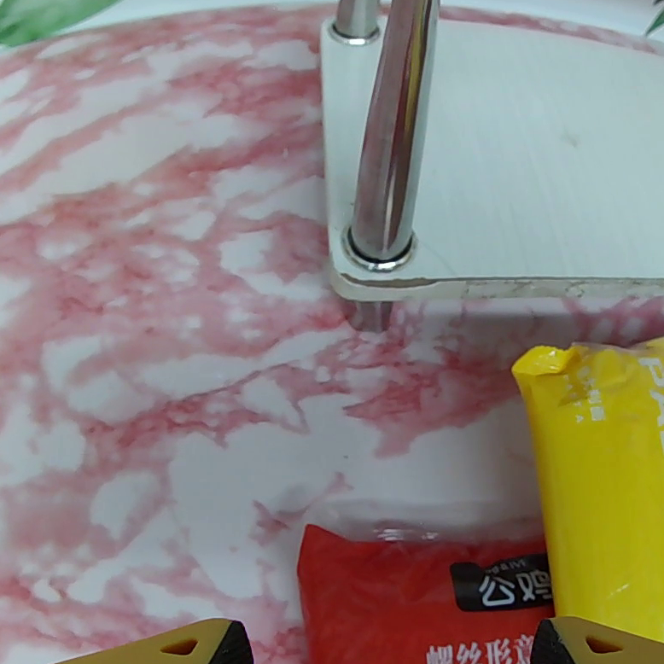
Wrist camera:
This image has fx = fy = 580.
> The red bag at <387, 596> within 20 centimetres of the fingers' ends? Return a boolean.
true
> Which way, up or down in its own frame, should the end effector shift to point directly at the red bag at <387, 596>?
In the gripper frame, the vertical direction toward the red bag at <387, 596> is down.
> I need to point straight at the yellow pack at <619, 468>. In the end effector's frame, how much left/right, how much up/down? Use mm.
The gripper should go 94 millimetres to the right and 43 millimetres down.
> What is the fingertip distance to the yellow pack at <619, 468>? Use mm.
140 millimetres from the fingertips.
